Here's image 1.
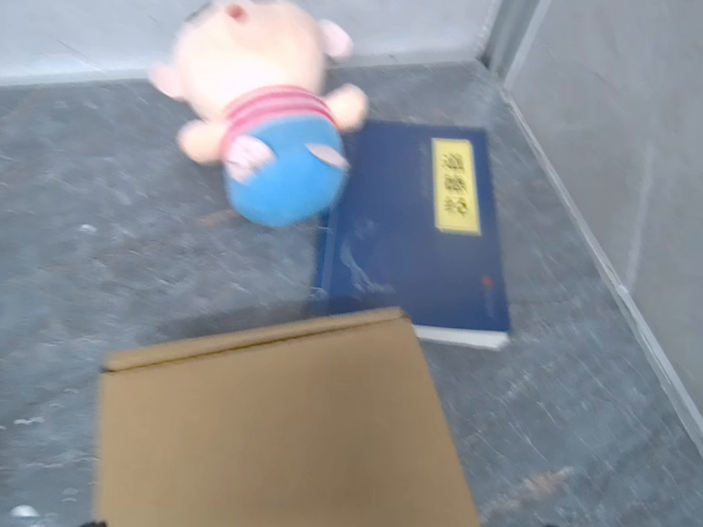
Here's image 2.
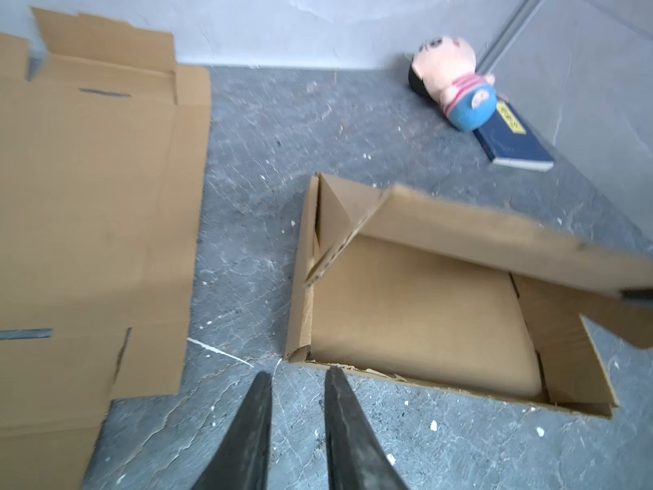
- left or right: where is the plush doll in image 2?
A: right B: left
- A
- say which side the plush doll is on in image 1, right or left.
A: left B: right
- A
